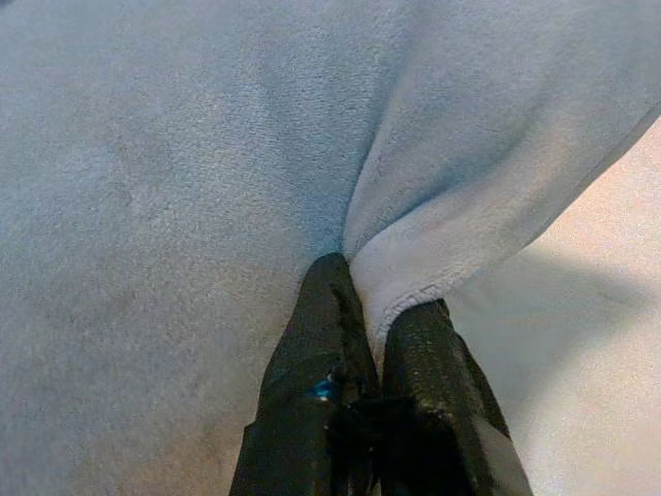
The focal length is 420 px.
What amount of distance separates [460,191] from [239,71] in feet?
0.20

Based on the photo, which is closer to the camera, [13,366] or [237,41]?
[13,366]

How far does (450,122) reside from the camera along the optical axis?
0.09 m

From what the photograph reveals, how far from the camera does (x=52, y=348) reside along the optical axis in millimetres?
83

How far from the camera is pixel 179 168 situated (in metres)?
0.10

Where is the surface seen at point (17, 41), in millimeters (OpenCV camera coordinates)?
(-82, -52, 109)

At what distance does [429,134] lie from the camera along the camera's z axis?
0.295 ft

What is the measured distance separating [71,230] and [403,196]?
0.07m

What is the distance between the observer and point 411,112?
0.300 feet

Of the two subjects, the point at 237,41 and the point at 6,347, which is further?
the point at 237,41

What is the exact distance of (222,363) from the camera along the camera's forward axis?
0.09 m

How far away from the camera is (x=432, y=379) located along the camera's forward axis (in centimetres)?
6.3

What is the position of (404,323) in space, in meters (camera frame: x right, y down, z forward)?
(0.012, 0.014, 0.070)

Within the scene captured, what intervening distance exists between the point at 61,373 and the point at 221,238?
0.04 m

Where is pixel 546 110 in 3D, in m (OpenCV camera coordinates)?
(0.042, -0.026, 0.082)

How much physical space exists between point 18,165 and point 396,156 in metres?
0.09

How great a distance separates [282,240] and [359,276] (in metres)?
0.02

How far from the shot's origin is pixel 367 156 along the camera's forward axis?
9.9 centimetres

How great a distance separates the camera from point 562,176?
0.08 metres

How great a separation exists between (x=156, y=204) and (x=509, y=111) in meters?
0.08
